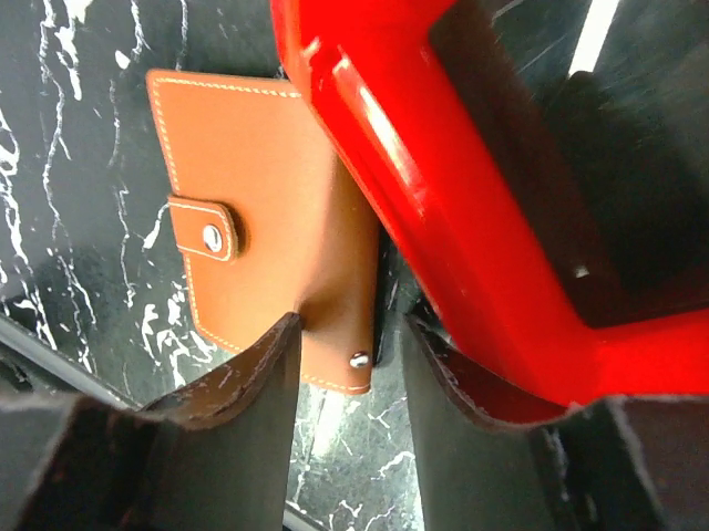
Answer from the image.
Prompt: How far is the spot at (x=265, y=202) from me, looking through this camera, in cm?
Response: Estimated at 13.8 centimeters.

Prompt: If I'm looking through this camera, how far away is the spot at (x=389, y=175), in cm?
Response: 9.4 centimeters from the camera.

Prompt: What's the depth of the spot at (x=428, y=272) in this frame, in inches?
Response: That's 4.0 inches.

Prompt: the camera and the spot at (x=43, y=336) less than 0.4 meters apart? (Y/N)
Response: Y

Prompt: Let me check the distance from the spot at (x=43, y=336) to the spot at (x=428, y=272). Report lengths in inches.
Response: Somewhere around 11.7 inches.

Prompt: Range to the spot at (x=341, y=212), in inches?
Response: It's about 5.0 inches away.

